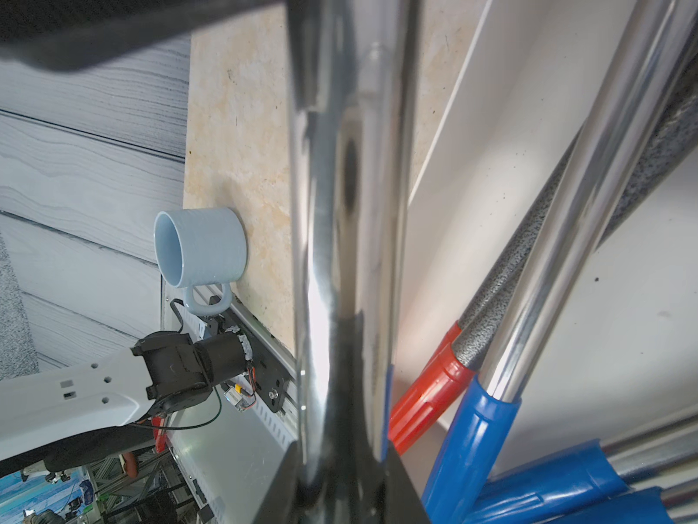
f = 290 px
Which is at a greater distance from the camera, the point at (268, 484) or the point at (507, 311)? point at (268, 484)
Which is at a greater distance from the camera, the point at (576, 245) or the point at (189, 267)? point at (189, 267)
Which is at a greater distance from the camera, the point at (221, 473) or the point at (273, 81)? point at (221, 473)
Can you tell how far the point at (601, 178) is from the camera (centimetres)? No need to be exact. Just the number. 12
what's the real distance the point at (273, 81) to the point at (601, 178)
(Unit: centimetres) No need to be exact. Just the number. 30
